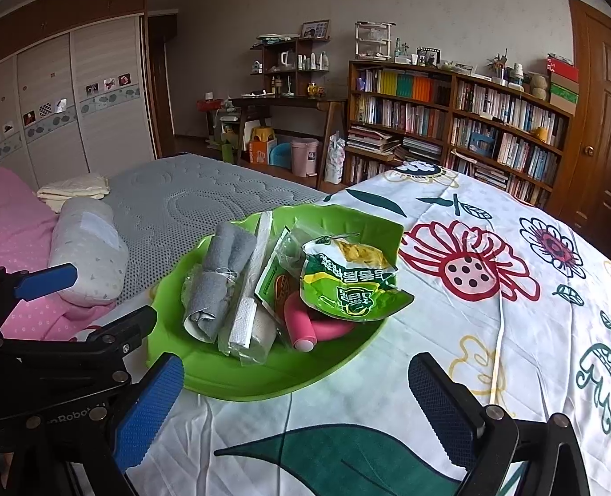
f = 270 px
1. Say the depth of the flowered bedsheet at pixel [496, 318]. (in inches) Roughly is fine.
About 9 inches.
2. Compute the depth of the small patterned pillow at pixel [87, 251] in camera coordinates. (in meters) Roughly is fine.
About 0.58 meters.
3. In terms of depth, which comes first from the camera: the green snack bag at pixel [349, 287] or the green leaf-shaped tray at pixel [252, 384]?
The green leaf-shaped tray.
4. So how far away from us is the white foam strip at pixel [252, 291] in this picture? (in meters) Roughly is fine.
About 0.18 meters.
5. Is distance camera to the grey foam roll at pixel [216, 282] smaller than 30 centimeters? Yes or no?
Yes.
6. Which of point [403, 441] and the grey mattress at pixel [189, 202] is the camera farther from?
The grey mattress at pixel [189, 202].
